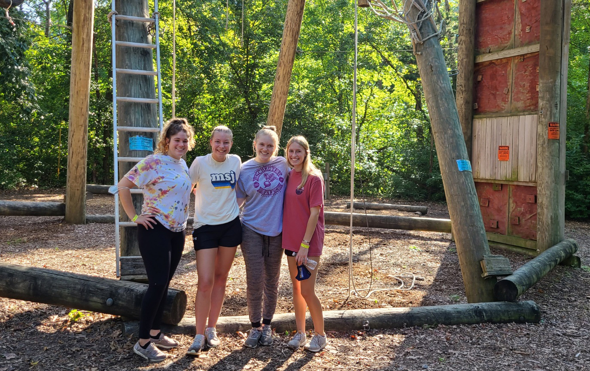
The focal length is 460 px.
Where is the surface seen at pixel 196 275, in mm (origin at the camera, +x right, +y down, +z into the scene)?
(-1267, 1167, 5898)

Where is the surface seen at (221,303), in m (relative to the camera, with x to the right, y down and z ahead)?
(-0.59, 0.95, 3.69)

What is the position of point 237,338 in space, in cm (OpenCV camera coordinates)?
(-49, 129, 387)

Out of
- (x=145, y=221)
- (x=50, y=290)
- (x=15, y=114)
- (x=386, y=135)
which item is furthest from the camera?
(x=386, y=135)

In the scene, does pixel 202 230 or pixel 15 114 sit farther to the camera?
pixel 15 114

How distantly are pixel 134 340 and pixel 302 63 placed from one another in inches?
730

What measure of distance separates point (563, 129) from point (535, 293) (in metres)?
2.90

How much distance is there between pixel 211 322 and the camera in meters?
3.68

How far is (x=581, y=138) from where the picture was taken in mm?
11820

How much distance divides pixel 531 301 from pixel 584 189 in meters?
8.38

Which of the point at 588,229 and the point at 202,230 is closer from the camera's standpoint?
the point at 202,230

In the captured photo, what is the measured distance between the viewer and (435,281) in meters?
5.84

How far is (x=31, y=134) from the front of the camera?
1731 centimetres

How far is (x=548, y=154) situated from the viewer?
6.76 m

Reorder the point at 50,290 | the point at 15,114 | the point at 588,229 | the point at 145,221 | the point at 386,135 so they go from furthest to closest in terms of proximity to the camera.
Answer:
the point at 386,135 → the point at 15,114 → the point at 588,229 → the point at 50,290 → the point at 145,221

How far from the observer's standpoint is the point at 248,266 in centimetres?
365

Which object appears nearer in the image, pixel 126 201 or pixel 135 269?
pixel 126 201

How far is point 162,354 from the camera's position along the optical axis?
3.42 meters

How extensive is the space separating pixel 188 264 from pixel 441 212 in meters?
8.28

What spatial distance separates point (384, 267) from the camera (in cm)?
655

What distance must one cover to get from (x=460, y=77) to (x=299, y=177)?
221 inches

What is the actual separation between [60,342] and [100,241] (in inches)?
168

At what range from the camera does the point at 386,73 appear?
19953 millimetres
